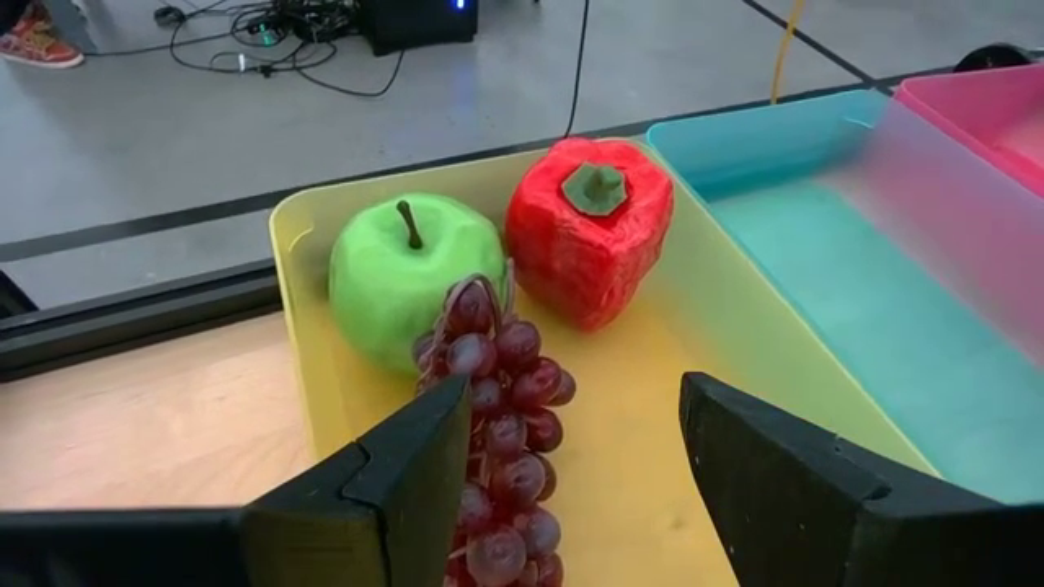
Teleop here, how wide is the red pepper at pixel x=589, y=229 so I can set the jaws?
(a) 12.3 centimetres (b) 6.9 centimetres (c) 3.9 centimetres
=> b
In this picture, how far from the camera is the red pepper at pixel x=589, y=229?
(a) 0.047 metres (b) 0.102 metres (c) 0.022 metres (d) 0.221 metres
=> d
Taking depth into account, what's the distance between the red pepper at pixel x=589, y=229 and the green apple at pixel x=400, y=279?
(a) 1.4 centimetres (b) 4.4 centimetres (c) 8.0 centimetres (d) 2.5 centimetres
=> c
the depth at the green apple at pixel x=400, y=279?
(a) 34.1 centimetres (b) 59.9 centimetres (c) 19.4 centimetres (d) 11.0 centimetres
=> c
